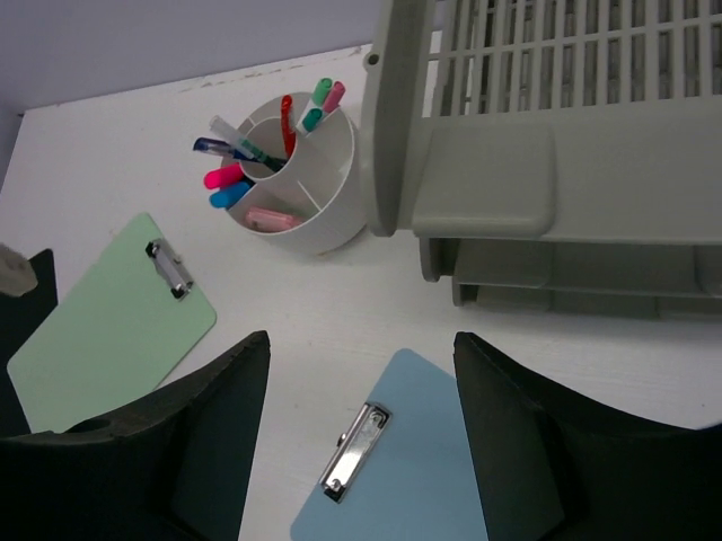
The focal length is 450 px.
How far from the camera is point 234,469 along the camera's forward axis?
0.11 metres

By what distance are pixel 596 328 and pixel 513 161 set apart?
22.8 cm

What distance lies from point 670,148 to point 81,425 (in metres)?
0.22

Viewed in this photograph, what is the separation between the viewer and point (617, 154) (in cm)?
19.1

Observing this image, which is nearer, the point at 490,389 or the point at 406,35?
the point at 490,389

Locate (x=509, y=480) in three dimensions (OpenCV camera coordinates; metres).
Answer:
(0.031, 0.044, 0.094)

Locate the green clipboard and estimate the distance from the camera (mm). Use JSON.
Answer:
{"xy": [113, 327], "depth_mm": 577}

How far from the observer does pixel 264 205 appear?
1.436ft

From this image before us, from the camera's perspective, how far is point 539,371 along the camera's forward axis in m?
0.38

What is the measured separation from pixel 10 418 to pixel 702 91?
81.2 centimetres

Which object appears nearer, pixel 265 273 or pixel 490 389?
pixel 490 389

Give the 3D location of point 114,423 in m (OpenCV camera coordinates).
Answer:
(-0.043, 0.026, 0.075)

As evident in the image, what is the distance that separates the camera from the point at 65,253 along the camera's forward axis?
65.0cm

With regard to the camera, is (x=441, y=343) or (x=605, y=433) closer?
(x=605, y=433)

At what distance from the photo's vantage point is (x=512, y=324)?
15.53 inches

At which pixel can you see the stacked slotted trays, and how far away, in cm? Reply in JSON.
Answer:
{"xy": [564, 169], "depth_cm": 19.7}

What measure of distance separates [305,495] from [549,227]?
36.2cm

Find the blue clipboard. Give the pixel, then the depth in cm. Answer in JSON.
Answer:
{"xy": [395, 473], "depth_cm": 40.1}

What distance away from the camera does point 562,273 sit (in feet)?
0.92

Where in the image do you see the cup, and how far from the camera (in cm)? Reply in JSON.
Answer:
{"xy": [299, 192], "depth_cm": 41.7}

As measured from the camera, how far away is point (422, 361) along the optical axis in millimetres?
416
